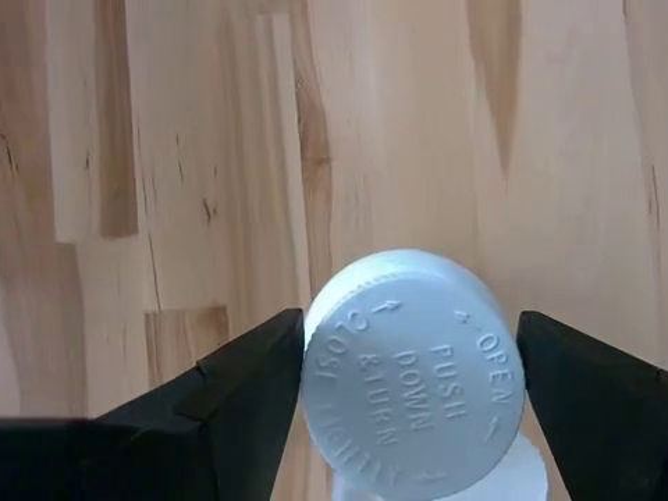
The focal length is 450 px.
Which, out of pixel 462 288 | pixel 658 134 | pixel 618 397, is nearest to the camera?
pixel 618 397

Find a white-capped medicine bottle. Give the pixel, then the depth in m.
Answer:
(409, 376), 0.093 m

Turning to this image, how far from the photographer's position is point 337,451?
0.097 m

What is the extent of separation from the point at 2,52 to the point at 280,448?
10.87 inches

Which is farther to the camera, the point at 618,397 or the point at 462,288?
the point at 462,288

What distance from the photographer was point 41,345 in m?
0.247

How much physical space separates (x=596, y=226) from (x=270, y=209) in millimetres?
172

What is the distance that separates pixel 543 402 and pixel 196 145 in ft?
0.711

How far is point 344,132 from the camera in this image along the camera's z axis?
24.2 cm

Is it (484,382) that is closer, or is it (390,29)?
(484,382)

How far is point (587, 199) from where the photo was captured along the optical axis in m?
0.225

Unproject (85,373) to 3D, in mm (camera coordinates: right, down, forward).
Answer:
(-128, 64, 245)

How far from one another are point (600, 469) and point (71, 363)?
25.2 cm

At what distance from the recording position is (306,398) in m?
0.097

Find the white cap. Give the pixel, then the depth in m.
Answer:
[347, 334], 0.094 m

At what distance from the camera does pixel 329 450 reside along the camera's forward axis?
0.097m

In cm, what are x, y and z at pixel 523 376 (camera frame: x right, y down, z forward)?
(4.0, 2.7, 9.1)

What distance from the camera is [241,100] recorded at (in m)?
0.249

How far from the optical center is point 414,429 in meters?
0.094
